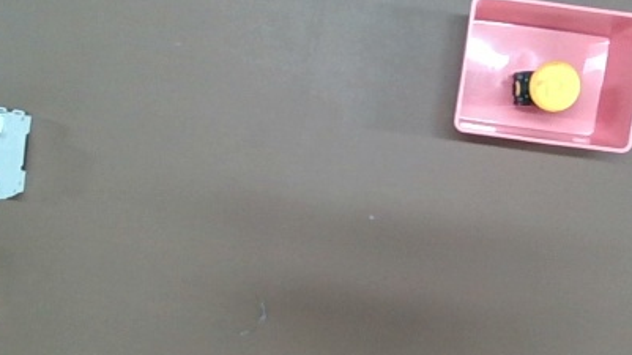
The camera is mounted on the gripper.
Which direction on screen, down or up, brings the yellow button to the pink bin located at (x=516, y=32)? up
Is the yellow button too wide to fit between gripper fingers opened all the way to 2 cm? Return a boolean. true
